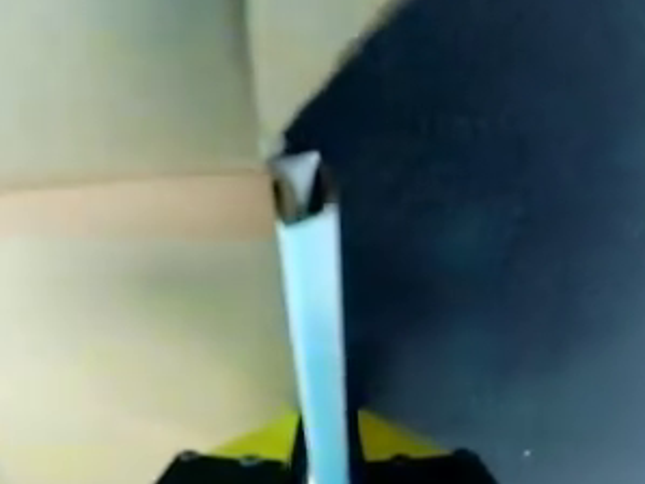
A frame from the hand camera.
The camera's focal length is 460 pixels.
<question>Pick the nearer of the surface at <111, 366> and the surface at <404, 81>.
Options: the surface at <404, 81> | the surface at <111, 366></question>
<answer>the surface at <404, 81></answer>
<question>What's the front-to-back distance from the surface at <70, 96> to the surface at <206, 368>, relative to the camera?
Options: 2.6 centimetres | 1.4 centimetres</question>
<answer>2.6 centimetres</answer>
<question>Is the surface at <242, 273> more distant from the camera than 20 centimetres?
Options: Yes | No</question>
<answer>No</answer>
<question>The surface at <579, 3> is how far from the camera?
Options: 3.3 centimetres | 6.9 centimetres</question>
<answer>6.9 centimetres</answer>
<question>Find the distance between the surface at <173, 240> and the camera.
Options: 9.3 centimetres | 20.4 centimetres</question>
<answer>9.3 centimetres</answer>
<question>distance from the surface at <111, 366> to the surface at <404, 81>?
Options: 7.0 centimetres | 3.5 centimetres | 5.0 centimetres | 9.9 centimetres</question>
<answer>9.9 centimetres</answer>
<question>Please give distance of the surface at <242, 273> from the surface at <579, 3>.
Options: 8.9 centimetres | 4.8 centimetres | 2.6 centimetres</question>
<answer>8.9 centimetres</answer>
